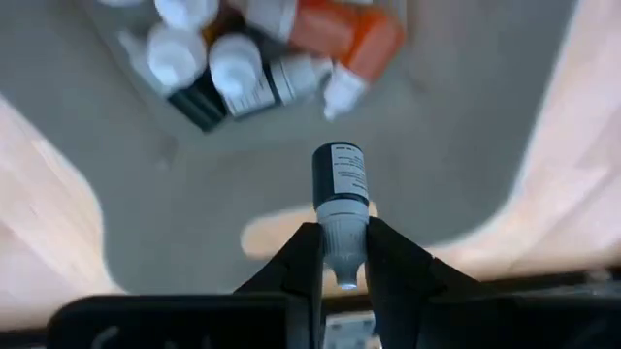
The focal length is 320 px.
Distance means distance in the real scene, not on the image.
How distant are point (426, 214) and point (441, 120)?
0.090 metres

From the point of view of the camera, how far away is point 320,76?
0.143 meters

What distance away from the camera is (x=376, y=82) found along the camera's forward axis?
0.151 meters

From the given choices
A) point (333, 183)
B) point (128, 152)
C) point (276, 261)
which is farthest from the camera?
point (128, 152)

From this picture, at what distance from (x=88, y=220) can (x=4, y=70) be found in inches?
3.89

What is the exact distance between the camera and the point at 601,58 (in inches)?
6.24

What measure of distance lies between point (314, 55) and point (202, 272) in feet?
0.648

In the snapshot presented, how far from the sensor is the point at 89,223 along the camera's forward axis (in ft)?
0.638

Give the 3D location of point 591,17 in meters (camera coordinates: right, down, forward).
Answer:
(0.127, -0.072, 0.142)

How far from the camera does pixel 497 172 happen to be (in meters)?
0.213

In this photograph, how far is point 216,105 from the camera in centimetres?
13.6

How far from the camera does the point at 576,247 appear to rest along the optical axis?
1.058 ft

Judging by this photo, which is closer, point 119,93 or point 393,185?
point 119,93

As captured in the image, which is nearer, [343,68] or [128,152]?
[343,68]

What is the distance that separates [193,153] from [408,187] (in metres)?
0.137

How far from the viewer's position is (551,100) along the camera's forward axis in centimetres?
17.4

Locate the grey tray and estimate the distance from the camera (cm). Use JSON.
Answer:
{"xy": [456, 145], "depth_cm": 19.0}

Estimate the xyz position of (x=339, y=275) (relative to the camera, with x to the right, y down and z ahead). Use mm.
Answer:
(8, 30, 93)
